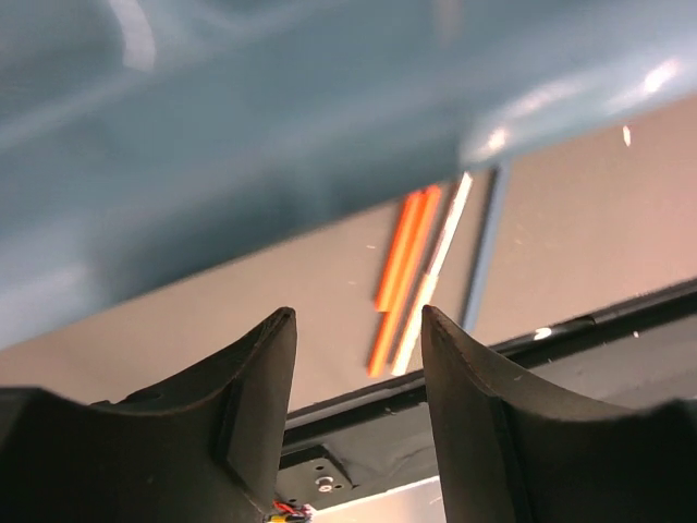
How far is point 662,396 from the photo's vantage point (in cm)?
34.3

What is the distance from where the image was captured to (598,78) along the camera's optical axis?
161 millimetres

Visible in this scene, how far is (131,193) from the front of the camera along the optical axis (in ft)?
0.53

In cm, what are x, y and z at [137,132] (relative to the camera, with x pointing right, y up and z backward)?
(-7.5, 4.5, -14.7)

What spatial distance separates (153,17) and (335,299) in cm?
13.9

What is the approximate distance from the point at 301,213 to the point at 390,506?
0.36 meters

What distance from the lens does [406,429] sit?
313 millimetres

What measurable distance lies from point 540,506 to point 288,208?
0.14 meters

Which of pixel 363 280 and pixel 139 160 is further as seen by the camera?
pixel 363 280

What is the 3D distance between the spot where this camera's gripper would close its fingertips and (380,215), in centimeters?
5.6

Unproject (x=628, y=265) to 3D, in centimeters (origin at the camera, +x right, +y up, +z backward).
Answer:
(15.4, -0.2, -23.7)

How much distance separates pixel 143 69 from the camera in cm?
13.4

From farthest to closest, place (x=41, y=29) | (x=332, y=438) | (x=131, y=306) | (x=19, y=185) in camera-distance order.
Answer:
(x=332, y=438)
(x=131, y=306)
(x=19, y=185)
(x=41, y=29)

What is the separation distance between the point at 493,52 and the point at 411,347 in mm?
157

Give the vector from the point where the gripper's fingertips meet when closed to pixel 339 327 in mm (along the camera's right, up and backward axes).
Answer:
(-9, -16, -82)

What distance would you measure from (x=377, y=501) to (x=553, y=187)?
0.34 metres

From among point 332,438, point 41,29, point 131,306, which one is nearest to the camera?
point 41,29

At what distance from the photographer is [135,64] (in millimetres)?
133

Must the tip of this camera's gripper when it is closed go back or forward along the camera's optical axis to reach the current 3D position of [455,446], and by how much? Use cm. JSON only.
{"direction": "back", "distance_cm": 5.3}

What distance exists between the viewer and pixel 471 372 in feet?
0.29

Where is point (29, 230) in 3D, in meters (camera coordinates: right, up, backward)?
(-0.126, 0.012, -0.164)

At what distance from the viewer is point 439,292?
226mm

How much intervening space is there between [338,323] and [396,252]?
0.06m

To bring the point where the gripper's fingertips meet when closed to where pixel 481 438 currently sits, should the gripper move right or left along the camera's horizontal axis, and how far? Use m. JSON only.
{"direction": "right", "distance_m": 0.022}

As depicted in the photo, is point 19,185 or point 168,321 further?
point 168,321

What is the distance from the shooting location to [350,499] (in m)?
0.38
